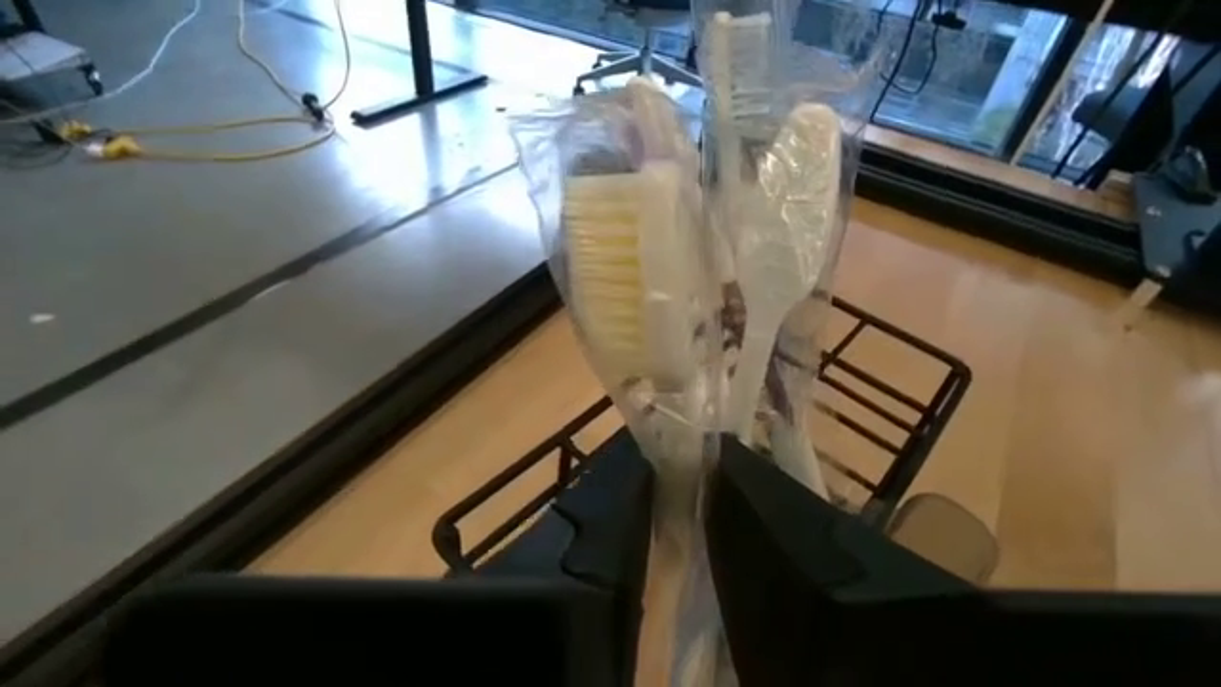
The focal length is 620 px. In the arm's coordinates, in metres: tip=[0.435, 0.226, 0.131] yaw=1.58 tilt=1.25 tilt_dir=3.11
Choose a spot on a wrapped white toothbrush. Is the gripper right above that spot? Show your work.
Wrapped white toothbrush: pixel (619, 268)
Going straight down, the gripper lands at: (673, 457)
Offset right in the picture ≈ -0.014 m
Offset up in the picture ≈ 0.011 m
Picture right, in the arm's axes = (cos(yaw), sin(yaw)) = (cos(1.58), sin(1.58)) = (-0.009, 1.000)
Picture up, in the arm's axes = (-sin(yaw), cos(yaw)) = (-1.000, -0.009)
Move = offset right × picture right + offset up × picture up = -0.014 × (-0.009, 1.000) + 0.011 × (-1.000, -0.009) = (-0.011, -0.014) m
Target = tip + move = (0.435, 0.226) + (-0.011, -0.014) = (0.424, 0.212) m
Distance to move = √((-0.011)² + (-0.014)²) = 0.018 m
Lined up (within 0.02 m)? 0.018 < 0.02, so yes
